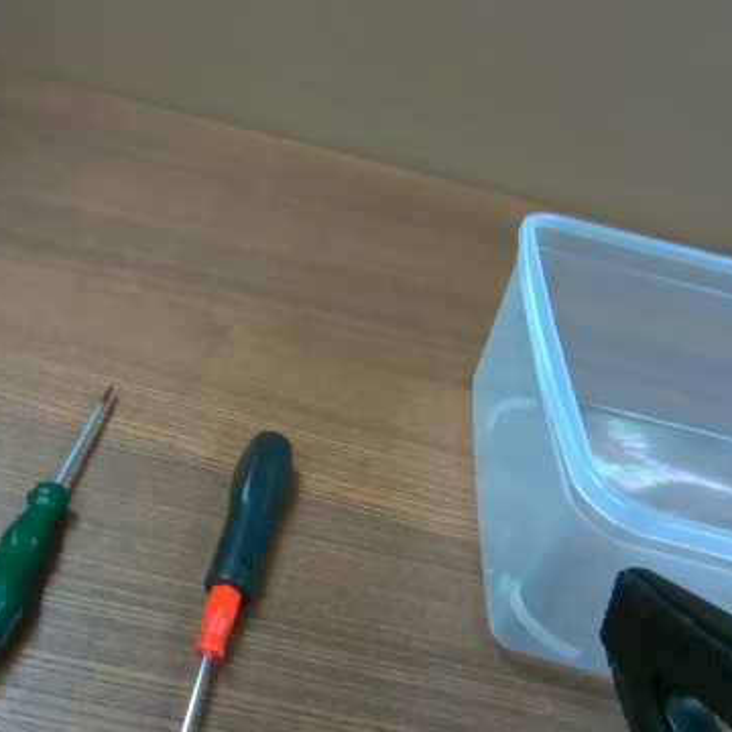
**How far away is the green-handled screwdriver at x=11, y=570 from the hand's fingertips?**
16 cm

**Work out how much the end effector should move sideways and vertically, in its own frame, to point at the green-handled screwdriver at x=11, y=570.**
10 cm to the left, then 9 cm down

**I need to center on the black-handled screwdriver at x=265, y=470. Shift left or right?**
left

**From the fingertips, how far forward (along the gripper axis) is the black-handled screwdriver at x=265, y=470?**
15 cm

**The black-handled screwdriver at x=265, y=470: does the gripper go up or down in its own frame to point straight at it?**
down

